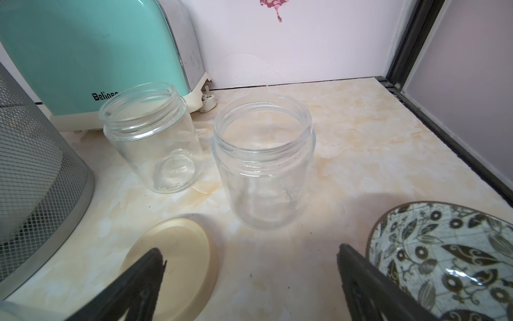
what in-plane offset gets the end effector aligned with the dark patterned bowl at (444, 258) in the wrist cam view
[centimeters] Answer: Right: 14.8 centimeters; down: 4.0 centimeters.
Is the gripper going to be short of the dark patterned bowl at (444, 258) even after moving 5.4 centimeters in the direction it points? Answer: No.
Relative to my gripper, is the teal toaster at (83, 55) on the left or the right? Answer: Left.
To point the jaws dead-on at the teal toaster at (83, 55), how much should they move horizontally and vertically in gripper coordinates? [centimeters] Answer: Left: 25.1 centimeters; up: 9.1 centimeters.
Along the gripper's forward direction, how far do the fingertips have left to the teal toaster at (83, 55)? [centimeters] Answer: About 23.5 centimeters.
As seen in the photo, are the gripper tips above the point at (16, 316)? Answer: Yes.
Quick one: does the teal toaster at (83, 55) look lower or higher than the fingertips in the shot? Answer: Higher.
